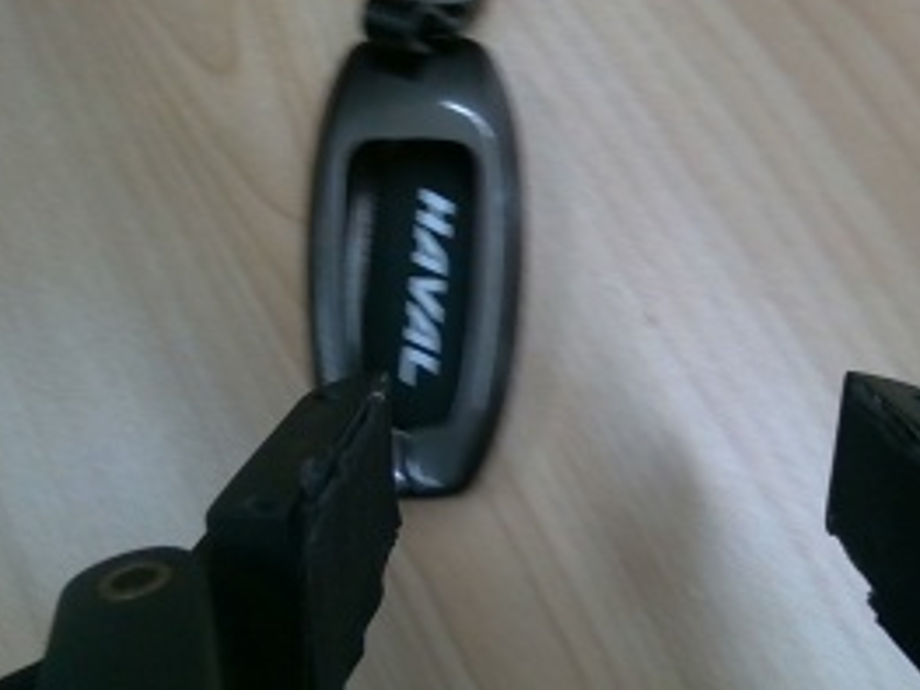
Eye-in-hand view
- The glossy dark key fob @ (411, 257) less wide than 20 millimeters?
(A) Yes
(B) No
- B
- longest dimension the glossy dark key fob @ (411, 257)
(A) 82 millimeters
(B) 188 millimeters
(C) 124 millimeters
- A
- How far away does the glossy dark key fob @ (411, 257) sit from the point where this was shot?
(A) 145 millimeters
(B) 232 millimeters
(C) 57 millimeters
(D) 91 millimeters
- A
